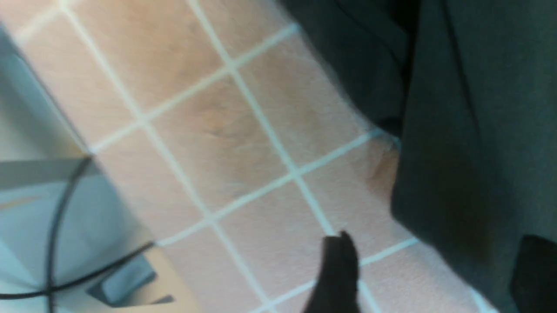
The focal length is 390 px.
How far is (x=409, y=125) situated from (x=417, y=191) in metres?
0.026

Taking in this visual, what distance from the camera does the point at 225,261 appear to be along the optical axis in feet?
0.567

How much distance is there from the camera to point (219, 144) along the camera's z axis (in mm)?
157

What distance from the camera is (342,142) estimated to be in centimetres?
15.3

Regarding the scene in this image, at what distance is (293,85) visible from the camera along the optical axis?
0.148m

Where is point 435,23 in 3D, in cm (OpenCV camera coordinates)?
(5.0, -4.7, 13.4)

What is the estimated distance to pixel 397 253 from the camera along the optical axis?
0.546 ft

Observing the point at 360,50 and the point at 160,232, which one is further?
the point at 160,232

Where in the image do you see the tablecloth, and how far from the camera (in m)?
(464,128), 0.140 m

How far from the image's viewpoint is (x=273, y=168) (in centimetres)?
15.9

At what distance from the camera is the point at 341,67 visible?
0.142 m

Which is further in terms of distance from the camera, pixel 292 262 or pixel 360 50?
pixel 292 262

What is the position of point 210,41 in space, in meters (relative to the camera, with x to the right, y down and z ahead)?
(-0.028, -0.045, 0.146)

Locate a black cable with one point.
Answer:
[56, 226]

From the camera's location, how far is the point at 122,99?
154 millimetres

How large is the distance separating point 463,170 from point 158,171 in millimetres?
118

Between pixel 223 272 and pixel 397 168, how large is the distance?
8.8 cm

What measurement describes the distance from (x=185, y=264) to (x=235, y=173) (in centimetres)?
4.9
